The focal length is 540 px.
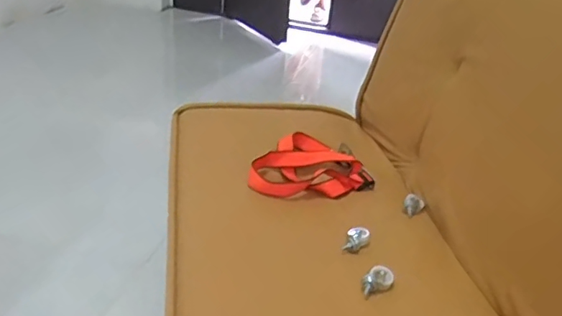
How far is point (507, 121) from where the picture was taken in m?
0.90

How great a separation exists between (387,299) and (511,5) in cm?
55.9

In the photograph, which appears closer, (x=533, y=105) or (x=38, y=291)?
(x=533, y=105)

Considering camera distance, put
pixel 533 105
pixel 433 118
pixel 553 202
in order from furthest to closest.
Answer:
pixel 433 118
pixel 533 105
pixel 553 202

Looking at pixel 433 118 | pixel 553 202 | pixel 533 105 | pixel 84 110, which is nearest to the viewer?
pixel 553 202

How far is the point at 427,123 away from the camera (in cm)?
112.6

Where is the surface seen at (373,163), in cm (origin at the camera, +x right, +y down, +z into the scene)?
(21.4, 1.3, 124.0)

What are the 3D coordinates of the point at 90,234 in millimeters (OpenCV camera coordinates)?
(-470, 190, 1363)

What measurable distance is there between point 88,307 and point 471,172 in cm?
84.6

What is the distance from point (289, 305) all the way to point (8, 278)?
80.5 cm

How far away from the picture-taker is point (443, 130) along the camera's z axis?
107.2 centimetres

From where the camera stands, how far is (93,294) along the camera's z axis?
3.974 ft

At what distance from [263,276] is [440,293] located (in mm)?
278

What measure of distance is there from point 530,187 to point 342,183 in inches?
14.36

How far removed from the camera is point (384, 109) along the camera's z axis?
1.27 m

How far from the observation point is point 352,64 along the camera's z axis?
2.30 metres

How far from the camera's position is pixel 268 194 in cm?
104.1

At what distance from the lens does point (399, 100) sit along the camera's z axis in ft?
4.06

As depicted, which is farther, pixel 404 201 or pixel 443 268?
pixel 404 201

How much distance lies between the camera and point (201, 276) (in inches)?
33.23

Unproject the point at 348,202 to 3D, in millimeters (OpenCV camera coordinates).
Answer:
(132, 87, 1049)

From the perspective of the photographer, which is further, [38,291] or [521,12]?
[38,291]

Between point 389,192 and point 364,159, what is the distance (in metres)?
0.17
